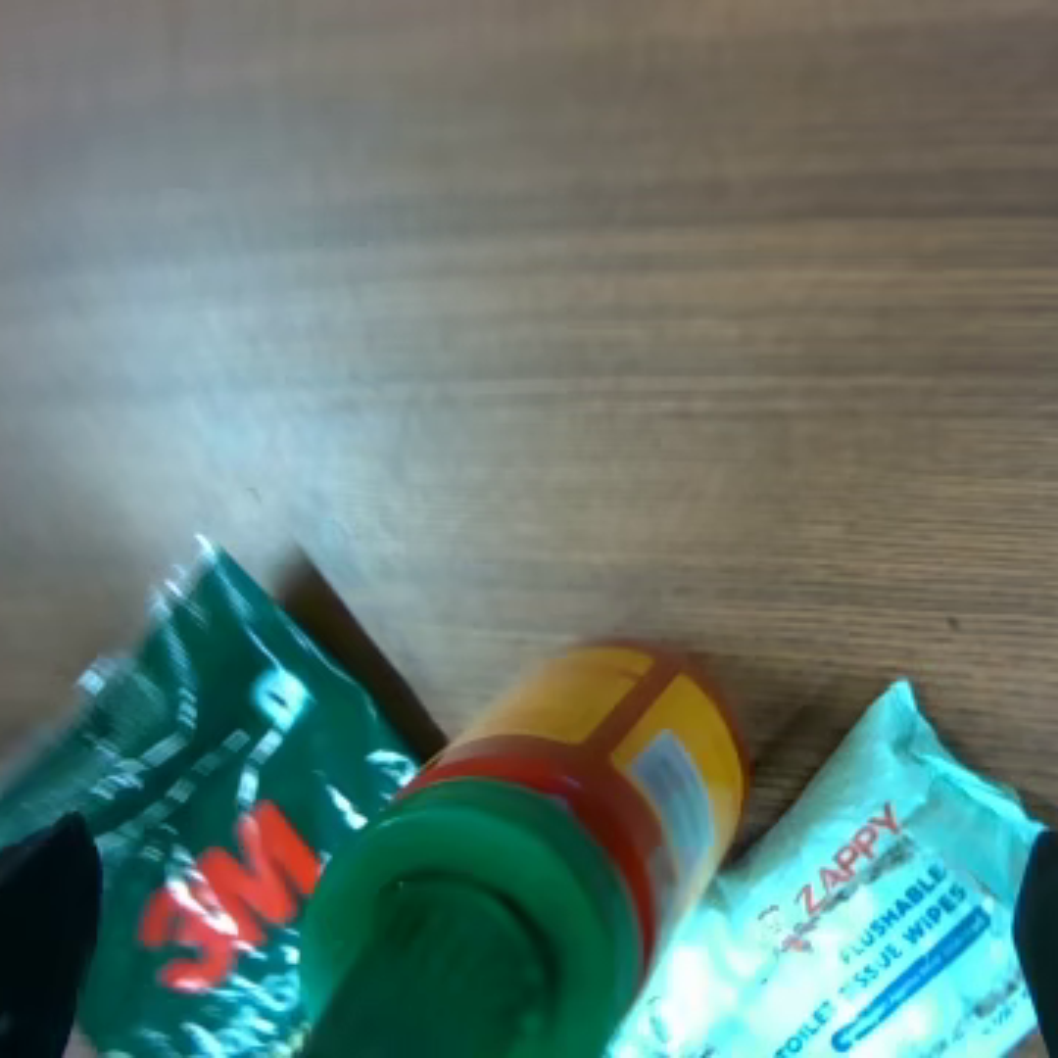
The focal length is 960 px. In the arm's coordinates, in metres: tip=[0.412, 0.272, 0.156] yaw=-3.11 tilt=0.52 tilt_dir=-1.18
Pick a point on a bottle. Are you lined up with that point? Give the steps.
Bottle: at (512, 886)
Where the gripper would land: (662, 723)
Gap right in the picture ≈ -0.015 m
Gap up in the picture ≈ -0.016 m
Picture right, in the arm's axes = (cos(yaw), sin(yaw)) = (cos(-3.11), sin(-3.11)) = (-1.000, -0.032)
Picture up, in the arm's axes = (-sin(yaw), cos(yaw)) = (0.032, -1.000)
Move = gap right × picture right + gap up × picture up = -0.015 × (-1.000, -0.032) + (-0.016) × (0.032, -1.000) = (0.014, 0.016) m
Target = tip + move = (0.412, 0.272) + (0.014, 0.016) = (0.426, 0.288) m
Length of the move = √(0.014² + 0.016²) = 0.021 m
Lined up (within 0.02 m)? 0.021 ≥ 0.02, so no
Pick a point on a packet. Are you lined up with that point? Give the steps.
Packet: at (224, 759)
Where the gripper would land: (662, 723)
Gap right in the picture ≈ -0.130 m
Gap up in the picture ≈ -0.022 m
Picture right, in the arm's axes = (cos(yaw), sin(yaw)) = (cos(-3.11), sin(-3.11)) = (-1.000, -0.032)
Picture up, in the arm's axes = (-sin(yaw), cos(yaw)) = (0.032, -1.000)
Move = gap right × picture right + gap up × picture up = -0.130 × (-1.000, -0.032) + (-0.022) × (0.032, -1.000) = (0.129, 0.026) m
Target = tip + move = (0.412, 0.272) + (0.129, 0.026) = (0.541, 0.298) m
Length of the move = √(0.129² + 0.026²) = 0.132 m
Lined up (within 0.02 m)? 0.132 ≥ 0.02, so no
